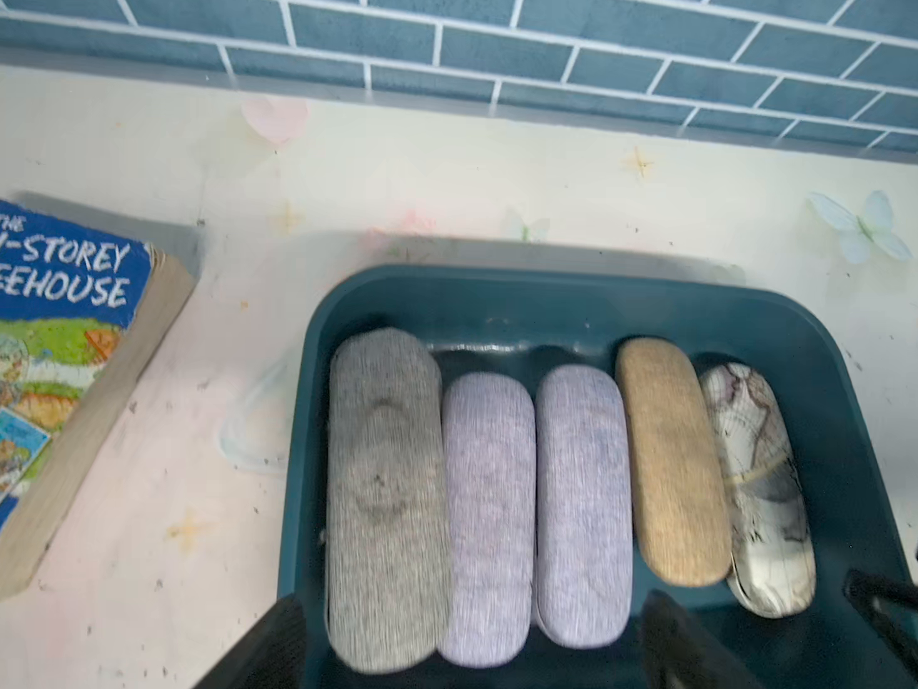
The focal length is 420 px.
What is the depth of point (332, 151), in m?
0.352
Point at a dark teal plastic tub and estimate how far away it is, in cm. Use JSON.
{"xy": [513, 323], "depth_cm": 30.5}
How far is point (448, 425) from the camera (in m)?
0.259
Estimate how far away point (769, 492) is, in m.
0.283
